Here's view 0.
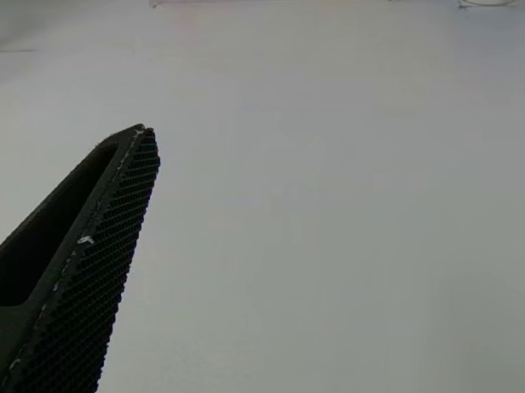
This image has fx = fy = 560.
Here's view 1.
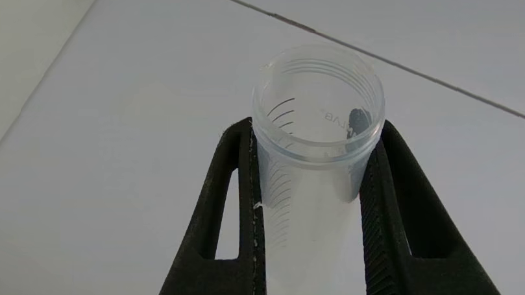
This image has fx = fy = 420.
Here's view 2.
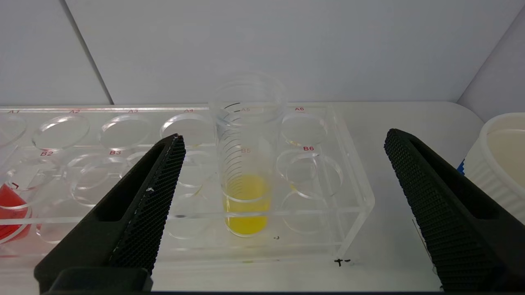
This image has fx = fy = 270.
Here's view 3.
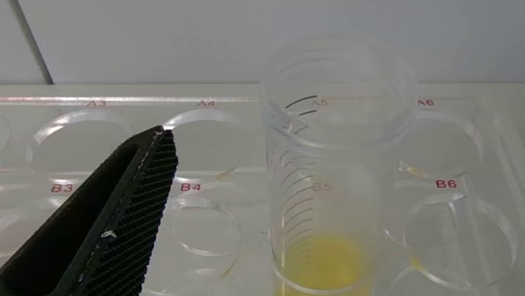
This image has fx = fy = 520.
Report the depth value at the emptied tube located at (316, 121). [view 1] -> Roughly 7.0 inches.
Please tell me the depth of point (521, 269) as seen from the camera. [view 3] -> Around 8.0 inches.
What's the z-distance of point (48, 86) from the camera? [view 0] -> I'd estimate 17.5 inches.
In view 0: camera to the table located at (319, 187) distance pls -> Depth: 12.9 inches.
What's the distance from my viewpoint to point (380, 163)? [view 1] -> It's 5.4 inches away.
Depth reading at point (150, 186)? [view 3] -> About 4.5 inches from the camera.
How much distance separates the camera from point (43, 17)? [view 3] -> 10.9 inches from the camera.
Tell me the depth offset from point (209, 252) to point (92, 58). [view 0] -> It's 6.9 inches farther away.
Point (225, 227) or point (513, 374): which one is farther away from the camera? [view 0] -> The farther one is point (225, 227).
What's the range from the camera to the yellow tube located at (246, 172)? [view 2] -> The camera is 6.4 inches from the yellow tube located at (246, 172).
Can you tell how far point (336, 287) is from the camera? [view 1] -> I'd estimate 13.1 inches.
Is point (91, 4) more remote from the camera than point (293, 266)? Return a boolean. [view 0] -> True
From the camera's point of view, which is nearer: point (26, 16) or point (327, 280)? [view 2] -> Point (327, 280) is closest.
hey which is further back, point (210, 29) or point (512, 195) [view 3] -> I think point (210, 29).
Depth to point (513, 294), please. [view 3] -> 7.7 inches from the camera.
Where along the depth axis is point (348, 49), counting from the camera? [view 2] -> Point (348, 49) sits about 10.3 inches away.
